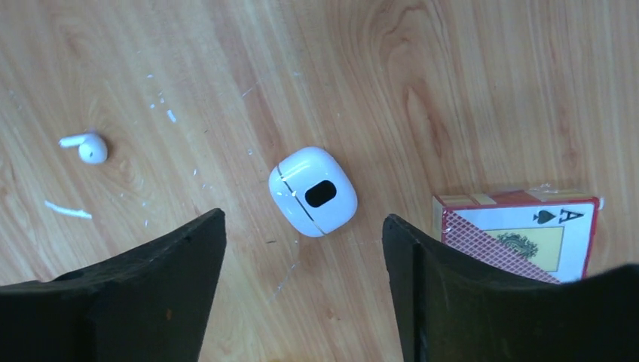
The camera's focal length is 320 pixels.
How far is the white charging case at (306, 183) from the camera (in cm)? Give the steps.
Actual size ≈ 5.3 cm
Edges: (288, 157), (337, 228)
Apparent size = √((337 - 288)² + (228 - 157)²) = 86 px
Depth = focal length · actual size / apparent size = 320 · 5.3 / 86 = 19.7 cm
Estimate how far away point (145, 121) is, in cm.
20.7
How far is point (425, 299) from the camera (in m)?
0.09
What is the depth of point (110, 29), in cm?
19.2
